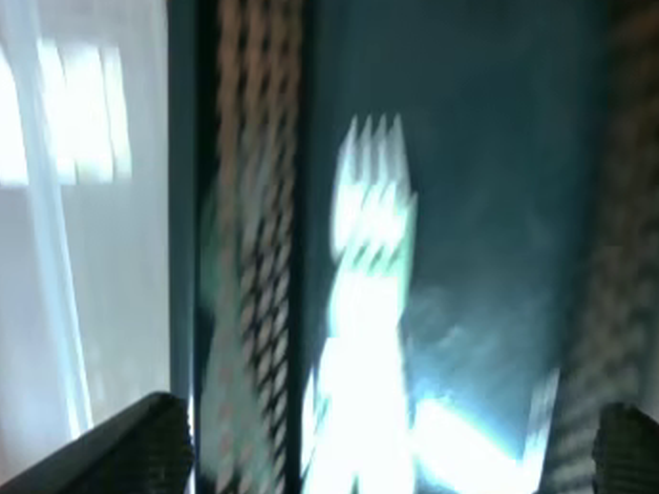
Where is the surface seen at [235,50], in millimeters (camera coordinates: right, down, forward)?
(-27, -57, 180)

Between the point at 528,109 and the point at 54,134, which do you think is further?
the point at 54,134

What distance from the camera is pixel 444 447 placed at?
10.09 inches

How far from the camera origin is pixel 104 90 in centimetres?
26.0

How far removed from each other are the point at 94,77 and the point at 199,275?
12.6 centimetres

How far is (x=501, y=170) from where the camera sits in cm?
22.8

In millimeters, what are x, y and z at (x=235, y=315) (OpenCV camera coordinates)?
(-29, 22, 203)

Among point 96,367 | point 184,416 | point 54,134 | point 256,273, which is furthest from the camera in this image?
point 96,367

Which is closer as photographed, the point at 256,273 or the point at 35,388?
the point at 256,273

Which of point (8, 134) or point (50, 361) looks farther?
point (50, 361)

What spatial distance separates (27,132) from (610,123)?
0.774 feet

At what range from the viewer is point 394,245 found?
0.795 feet

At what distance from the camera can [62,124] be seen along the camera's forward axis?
26.7cm

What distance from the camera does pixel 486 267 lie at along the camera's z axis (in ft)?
0.778

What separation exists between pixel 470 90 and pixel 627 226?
0.254ft

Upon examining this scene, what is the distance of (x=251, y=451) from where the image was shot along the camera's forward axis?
0.227 m

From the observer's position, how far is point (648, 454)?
7.4cm

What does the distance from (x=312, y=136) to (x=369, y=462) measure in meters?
0.138

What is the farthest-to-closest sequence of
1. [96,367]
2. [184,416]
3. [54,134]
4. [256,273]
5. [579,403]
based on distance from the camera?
1. [96,367]
2. [54,134]
3. [579,403]
4. [256,273]
5. [184,416]

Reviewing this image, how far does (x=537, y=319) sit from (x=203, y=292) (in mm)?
130

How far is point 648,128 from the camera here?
0.213 metres

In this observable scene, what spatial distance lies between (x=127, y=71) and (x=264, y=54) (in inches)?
3.35

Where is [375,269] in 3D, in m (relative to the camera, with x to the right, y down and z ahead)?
(0.019, 0.009, 0.246)
